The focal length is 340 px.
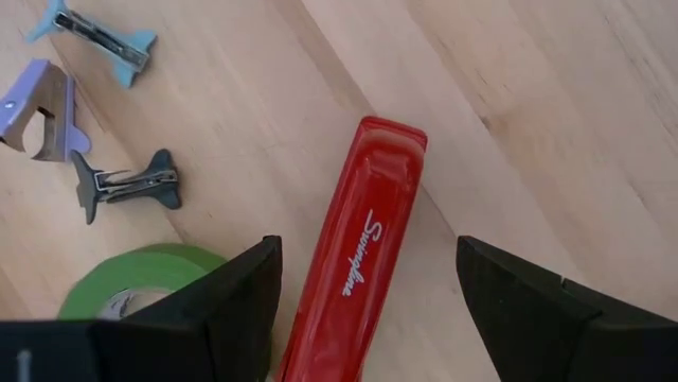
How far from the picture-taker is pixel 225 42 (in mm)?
201

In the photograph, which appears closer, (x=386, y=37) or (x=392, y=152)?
(x=392, y=152)

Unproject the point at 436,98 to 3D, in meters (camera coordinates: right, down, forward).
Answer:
(0.053, -0.054, 0.191)

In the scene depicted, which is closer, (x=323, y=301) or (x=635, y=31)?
(x=323, y=301)

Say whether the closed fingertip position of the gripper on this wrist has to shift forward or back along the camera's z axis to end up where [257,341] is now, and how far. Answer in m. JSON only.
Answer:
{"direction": "back", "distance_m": 0.026}

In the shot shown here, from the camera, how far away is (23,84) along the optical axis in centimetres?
18.3

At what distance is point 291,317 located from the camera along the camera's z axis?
20.3 cm

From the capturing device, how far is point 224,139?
0.666 feet

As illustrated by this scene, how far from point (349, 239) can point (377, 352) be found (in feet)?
0.323

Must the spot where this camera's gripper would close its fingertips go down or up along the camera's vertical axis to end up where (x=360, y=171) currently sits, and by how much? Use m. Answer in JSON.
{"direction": "up", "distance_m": 0.028}

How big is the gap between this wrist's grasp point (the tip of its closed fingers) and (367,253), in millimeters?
28

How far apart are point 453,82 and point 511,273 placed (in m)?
0.141

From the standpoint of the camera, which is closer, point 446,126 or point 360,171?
point 360,171

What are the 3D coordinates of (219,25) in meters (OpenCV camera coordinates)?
(-0.072, -0.099, 0.201)

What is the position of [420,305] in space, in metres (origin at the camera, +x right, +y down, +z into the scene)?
(0.045, 0.064, 0.197)

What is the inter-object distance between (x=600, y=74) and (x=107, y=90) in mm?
285

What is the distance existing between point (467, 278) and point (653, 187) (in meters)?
0.160

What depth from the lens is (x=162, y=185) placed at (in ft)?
0.652

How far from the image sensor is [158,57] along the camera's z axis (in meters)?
0.205

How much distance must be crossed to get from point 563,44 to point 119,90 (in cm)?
25.8

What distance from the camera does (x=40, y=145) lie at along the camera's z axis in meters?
0.214

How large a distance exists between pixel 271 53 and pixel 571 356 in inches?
7.66

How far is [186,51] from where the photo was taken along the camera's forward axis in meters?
0.203

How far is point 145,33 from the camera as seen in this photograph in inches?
7.96

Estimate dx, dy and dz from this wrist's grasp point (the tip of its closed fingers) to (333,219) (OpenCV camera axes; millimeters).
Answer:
(-14, -9, 35)
